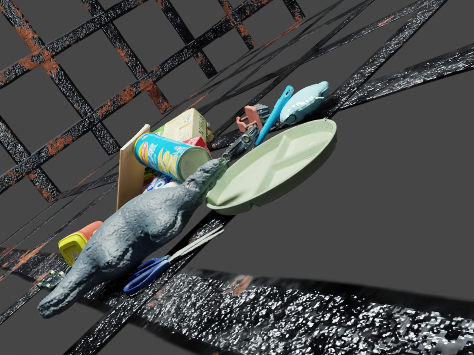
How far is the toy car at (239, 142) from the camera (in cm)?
93.9
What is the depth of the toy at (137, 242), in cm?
73.5
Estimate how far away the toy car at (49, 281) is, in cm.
92.6
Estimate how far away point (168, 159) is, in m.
0.84
